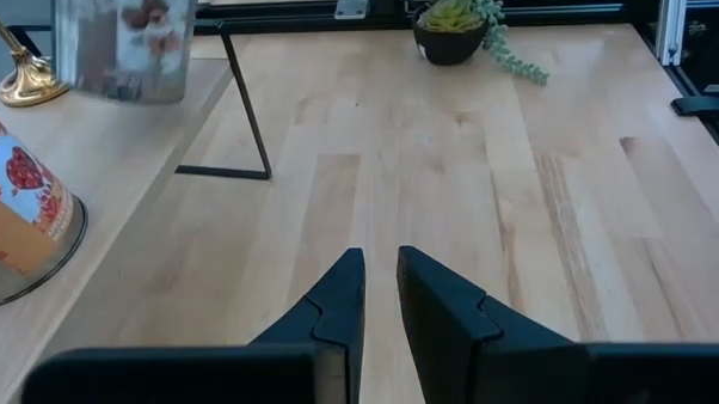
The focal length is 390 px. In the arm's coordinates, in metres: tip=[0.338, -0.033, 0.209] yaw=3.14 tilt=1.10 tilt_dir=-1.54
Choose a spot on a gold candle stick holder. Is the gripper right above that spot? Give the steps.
Gold candle stick holder: pixel (30, 86)
Where the gripper would land: below the image
Error right in the image ≈ -0.264 m
Error up in the image ≈ 0.212 m
Image right, in the arm's axes = (cos(yaw), sin(yaw)) = (cos(3.14), sin(3.14)) = (-1.000, 0.002)
Image up, in the arm's axes = (-sin(yaw), cos(yaw)) = (-0.002, -1.000)
Move = error right × image right + error up × image up = -0.264 × (-1.000, 0.002) + 0.212 × (-0.002, -1.000) = (0.264, -0.213) m
Goal = tip + move = (0.338, -0.033) + (0.264, -0.213) = (0.602, -0.246) m
Distance to move = √(0.264² + (-0.213)²) = 0.339 m
Lined up (within 0.02 m)? 0.339 ≥ 0.02, so no
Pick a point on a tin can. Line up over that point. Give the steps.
Tin can: pixel (123, 13)
Where the gripper would land: below the image
Error right in the image ≈ -0.137 m
Error up in the image ≈ 0.170 m
Image right, in the arm's axes = (cos(yaw), sin(yaw)) = (cos(3.14), sin(3.14)) = (-1.000, 0.002)
Image up, in the arm's axes = (-sin(yaw), cos(yaw)) = (-0.002, -1.000)
Move = error right × image right + error up × image up = -0.137 × (-1.000, 0.002) + 0.170 × (-0.002, -1.000) = (0.137, -0.170) m
Goal = tip + move = (0.338, -0.033) + (0.137, -0.170) = (0.475, -0.203) m
Distance to move = √(0.137² + (-0.170)²) = 0.218 m
Already lined up (within 0.02 m)? 0.218 ≥ 0.02, so no
